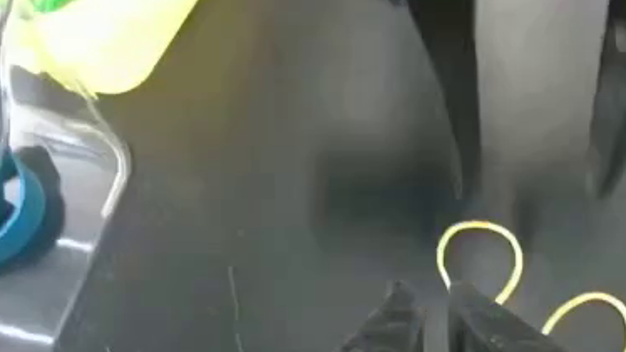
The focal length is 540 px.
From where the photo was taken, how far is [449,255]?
224 mm

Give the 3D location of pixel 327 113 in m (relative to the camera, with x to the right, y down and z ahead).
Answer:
(0.008, -0.029, 0.260)

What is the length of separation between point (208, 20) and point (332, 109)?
0.083m

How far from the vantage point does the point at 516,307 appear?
8.35 inches

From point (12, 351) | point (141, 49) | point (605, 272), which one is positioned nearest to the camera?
point (605, 272)

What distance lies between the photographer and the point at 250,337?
22.2cm

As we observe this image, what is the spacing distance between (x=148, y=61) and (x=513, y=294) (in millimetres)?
201

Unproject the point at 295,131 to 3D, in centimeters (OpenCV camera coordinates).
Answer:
(-0.7, -2.0, 25.8)

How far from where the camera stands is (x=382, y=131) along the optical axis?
0.252 m

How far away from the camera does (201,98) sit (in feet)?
0.891

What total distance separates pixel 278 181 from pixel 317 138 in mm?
27

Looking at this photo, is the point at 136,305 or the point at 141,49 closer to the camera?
the point at 136,305

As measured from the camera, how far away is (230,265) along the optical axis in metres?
0.236

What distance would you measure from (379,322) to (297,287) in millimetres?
147

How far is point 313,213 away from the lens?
240 mm

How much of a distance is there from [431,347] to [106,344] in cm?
13.2

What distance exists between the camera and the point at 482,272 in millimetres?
220

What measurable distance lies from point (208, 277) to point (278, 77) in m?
0.101

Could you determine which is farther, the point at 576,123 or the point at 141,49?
the point at 141,49

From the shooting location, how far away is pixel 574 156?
23.5cm

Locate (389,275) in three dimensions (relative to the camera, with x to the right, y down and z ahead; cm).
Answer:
(3.2, 4.2, 22.5)

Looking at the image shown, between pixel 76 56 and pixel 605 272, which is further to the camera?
pixel 76 56

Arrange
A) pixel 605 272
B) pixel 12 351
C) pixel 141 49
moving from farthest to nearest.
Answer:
pixel 141 49, pixel 12 351, pixel 605 272
